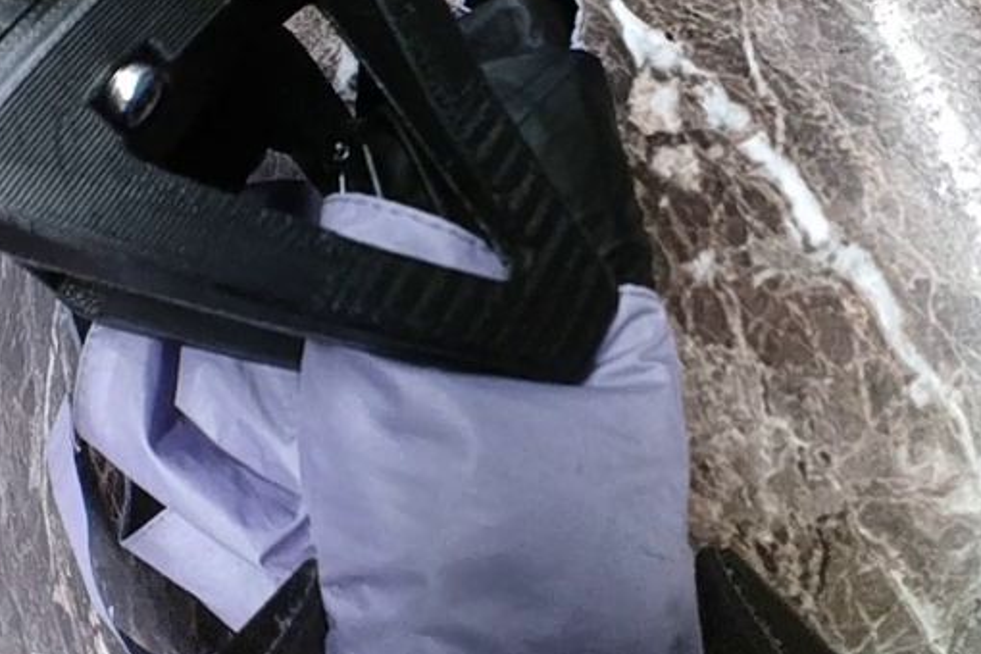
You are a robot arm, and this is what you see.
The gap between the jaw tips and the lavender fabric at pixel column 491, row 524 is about 2.6 centimeters.
